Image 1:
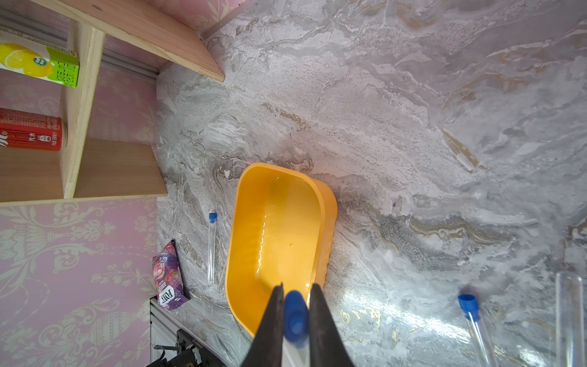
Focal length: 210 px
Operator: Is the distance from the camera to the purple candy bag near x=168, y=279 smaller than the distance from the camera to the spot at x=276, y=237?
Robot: No
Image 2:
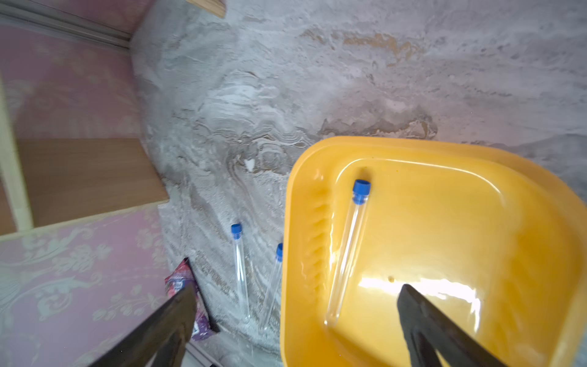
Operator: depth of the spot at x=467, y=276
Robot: Approx. 159 mm
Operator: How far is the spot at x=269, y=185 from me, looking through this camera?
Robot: Approx. 280 mm
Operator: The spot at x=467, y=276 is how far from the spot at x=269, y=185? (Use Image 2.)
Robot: Approx. 216 mm
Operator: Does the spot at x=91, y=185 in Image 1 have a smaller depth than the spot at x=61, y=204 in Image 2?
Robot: No
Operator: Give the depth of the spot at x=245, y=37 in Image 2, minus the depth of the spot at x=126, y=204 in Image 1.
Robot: -389 mm
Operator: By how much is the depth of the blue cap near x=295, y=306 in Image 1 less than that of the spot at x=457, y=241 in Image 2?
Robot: 66 mm
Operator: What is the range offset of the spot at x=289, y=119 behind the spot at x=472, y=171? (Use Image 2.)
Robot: Approx. 99 mm
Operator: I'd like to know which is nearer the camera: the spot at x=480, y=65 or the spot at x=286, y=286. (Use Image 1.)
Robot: The spot at x=480, y=65
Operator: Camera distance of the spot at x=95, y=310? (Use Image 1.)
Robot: Approx. 605 mm
